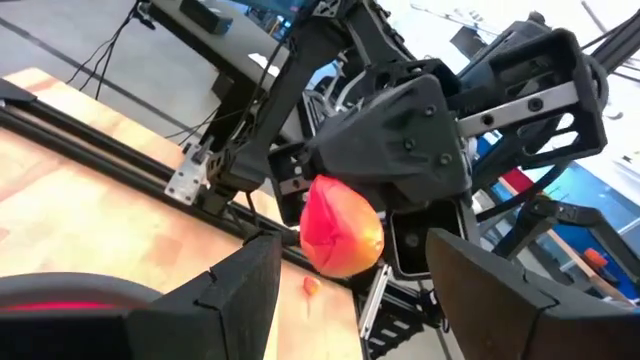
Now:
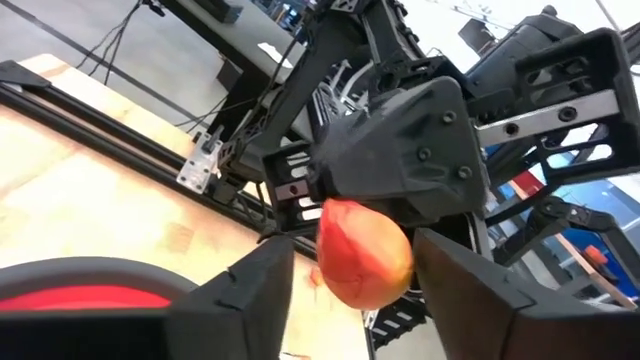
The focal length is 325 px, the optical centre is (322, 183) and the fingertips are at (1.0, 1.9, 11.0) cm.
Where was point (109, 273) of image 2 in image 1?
[85, 290]
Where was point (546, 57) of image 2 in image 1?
[515, 55]
